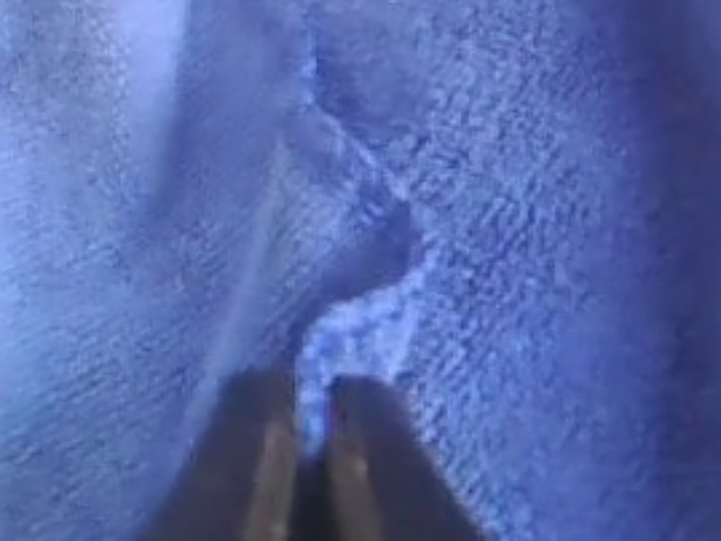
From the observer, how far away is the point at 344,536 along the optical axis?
0.092 metres

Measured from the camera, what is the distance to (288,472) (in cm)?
9.9

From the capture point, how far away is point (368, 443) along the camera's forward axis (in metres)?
0.103

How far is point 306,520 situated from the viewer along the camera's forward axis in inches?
4.08

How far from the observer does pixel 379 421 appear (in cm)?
10.7

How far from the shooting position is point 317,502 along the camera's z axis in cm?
10.3

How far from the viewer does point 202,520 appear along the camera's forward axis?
0.300 ft
